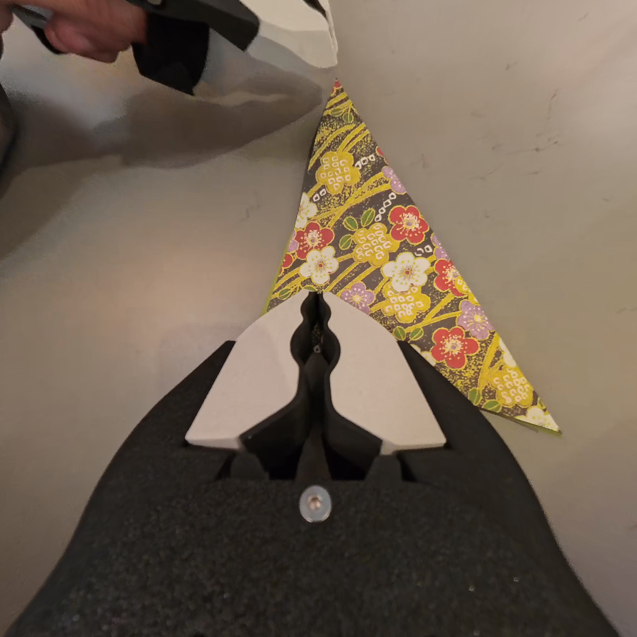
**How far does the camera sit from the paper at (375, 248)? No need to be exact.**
Around 145 mm.

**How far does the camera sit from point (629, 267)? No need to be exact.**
Around 139 mm.

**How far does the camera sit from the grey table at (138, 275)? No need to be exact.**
Around 154 mm.

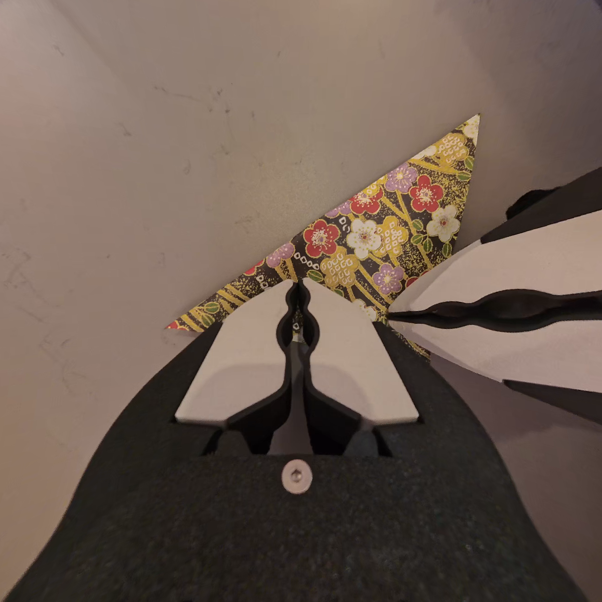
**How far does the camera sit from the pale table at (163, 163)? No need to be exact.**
Around 142 mm.

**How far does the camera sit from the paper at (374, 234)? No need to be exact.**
Around 148 mm.

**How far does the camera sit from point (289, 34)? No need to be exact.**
Around 146 mm.

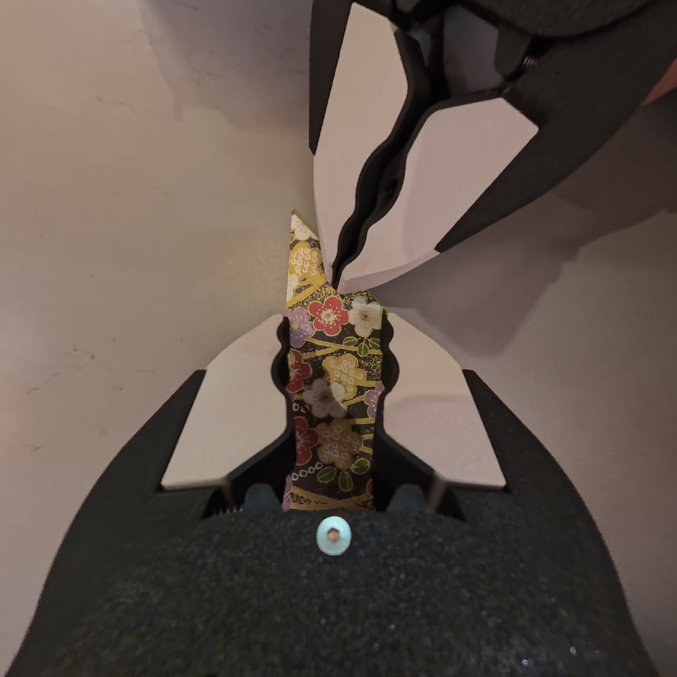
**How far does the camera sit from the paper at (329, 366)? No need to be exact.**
Around 147 mm.

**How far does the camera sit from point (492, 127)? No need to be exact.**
Around 75 mm.

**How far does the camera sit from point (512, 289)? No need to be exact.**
Around 145 mm.

